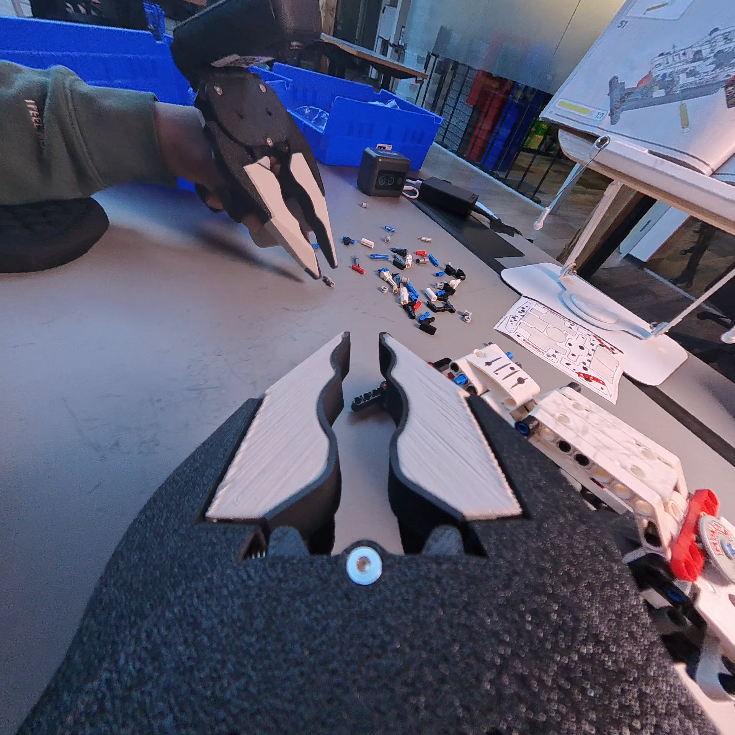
> Does the short black beam at (368, 399) lie farther from the camera than the pin at (328, 281)?
no
> Could you tell me how far apart the pin at (328, 281) and the spot at (391, 465) really are? Use millimetres. Just the number.
268
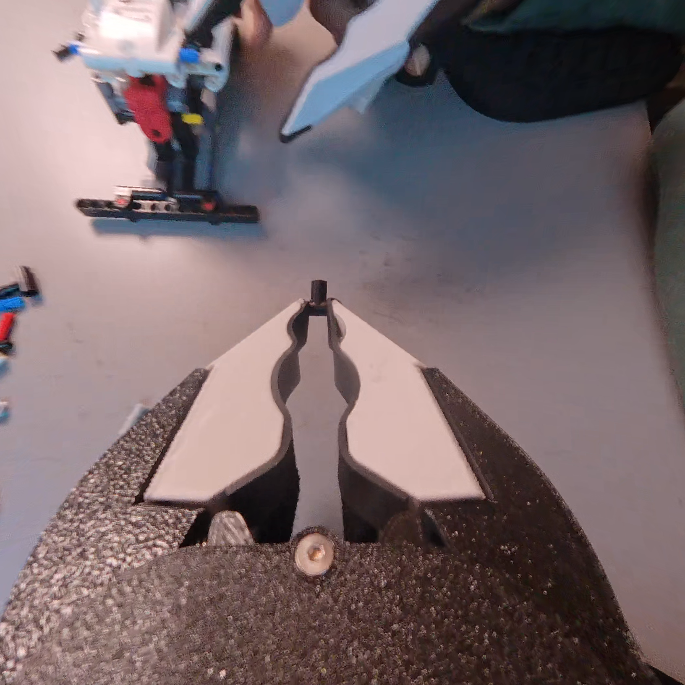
> Does the spot at (396, 444) lie farther from the camera than the spot at (222, 333)?
no
> Could you tell me how far apart the spot at (628, 471) and the black pin at (318, 292) really are? Use millimetres. Just the number.
192
